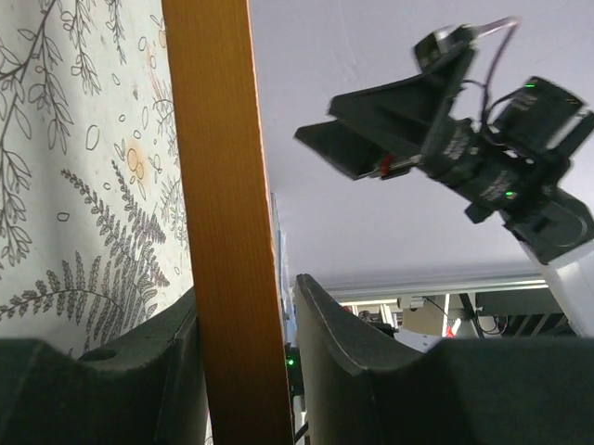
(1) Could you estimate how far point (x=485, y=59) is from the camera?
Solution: The photo places point (x=485, y=59) at a depth of 22.7 inches.
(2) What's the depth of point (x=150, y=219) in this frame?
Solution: The distance from the camera to point (x=150, y=219) is 6.0 inches.
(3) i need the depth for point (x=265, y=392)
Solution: Point (x=265, y=392) sits 3.9 inches from the camera.
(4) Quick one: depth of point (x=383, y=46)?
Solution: The range from the camera to point (x=383, y=46) is 21.8 inches.
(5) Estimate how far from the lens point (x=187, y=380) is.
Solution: Point (x=187, y=380) has a depth from the camera of 3.4 inches.
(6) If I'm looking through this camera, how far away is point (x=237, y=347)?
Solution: The depth of point (x=237, y=347) is 3.9 inches.
